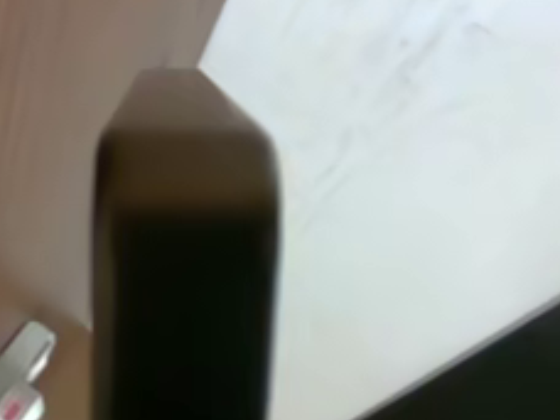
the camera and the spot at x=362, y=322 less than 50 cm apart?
no
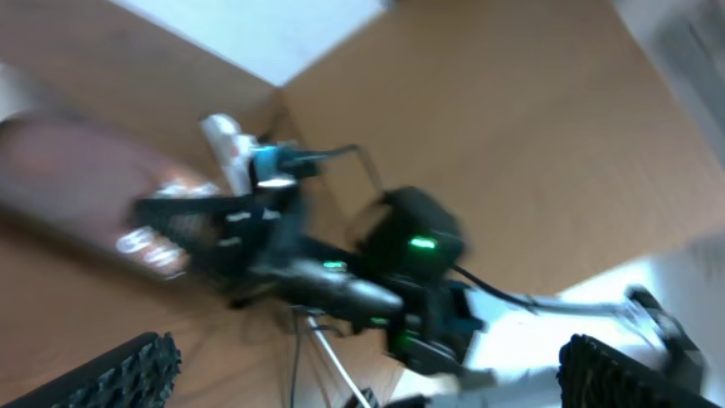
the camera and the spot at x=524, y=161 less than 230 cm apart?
yes
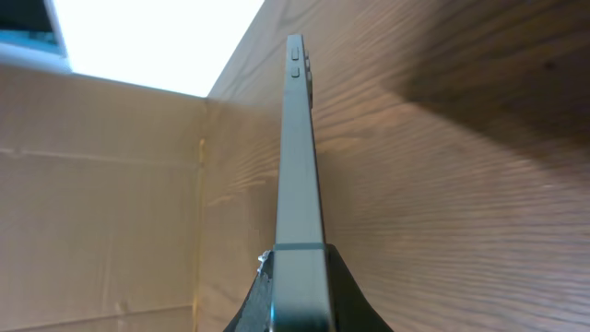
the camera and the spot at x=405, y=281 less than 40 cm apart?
yes
